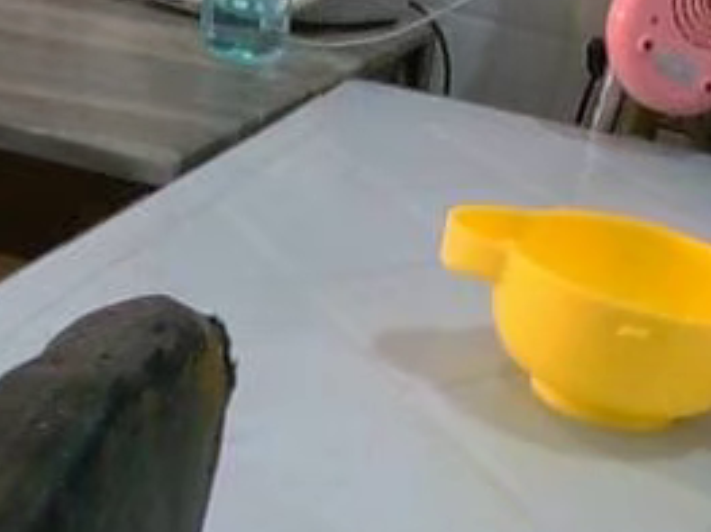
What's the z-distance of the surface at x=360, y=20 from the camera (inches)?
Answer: 42.5 in
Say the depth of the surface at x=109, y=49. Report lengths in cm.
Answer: 84.4 cm
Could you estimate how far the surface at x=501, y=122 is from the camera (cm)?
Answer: 85.3 cm
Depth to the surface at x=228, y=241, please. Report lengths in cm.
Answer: 51.4 cm
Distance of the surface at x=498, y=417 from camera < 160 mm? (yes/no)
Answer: no
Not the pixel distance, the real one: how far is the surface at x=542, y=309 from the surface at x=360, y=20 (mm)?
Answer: 761 mm
